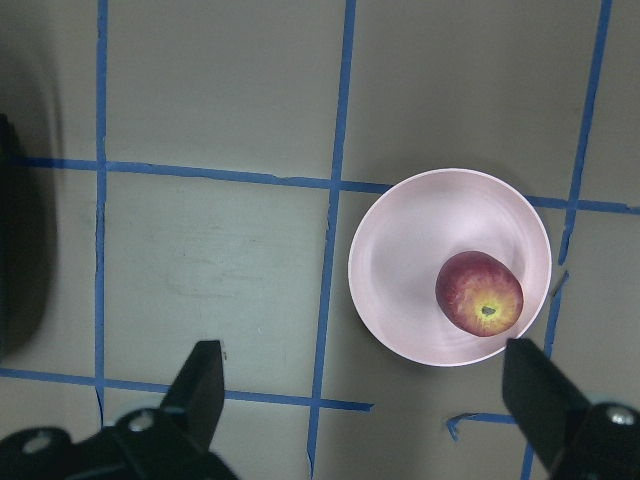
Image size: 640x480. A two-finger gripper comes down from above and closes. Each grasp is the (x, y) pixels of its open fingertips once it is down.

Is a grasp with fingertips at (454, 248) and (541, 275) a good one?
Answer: No

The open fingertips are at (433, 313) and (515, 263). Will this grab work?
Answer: Yes

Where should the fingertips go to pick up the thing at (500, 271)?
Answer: [[442, 325], [511, 257]]

